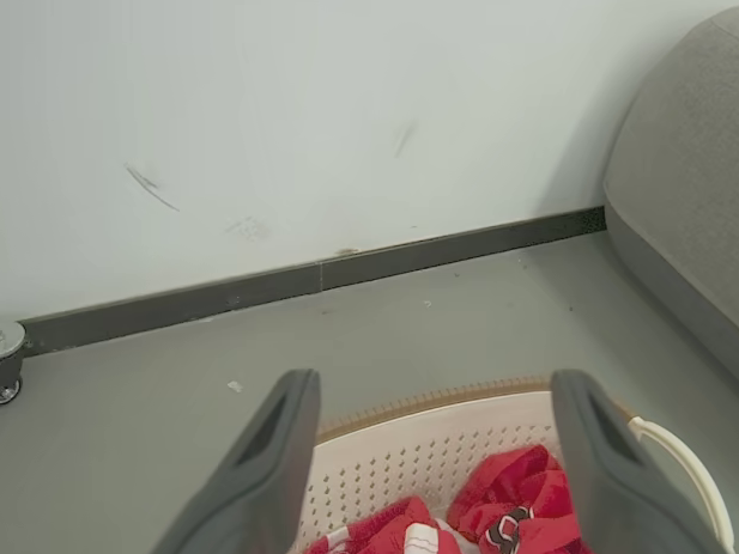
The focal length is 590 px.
Query: Which of pixel (341, 183) and pixel (550, 200) is the camera farther from?
Result: Pixel (550, 200)
Query: Let me know the depth of pixel (704, 363). A rough figure will do. Say it as you would aloud.
Result: Sixty-six centimetres
Query: Tell me if pixel (605, 34) is farther away than pixel (721, 89).
Result: Yes
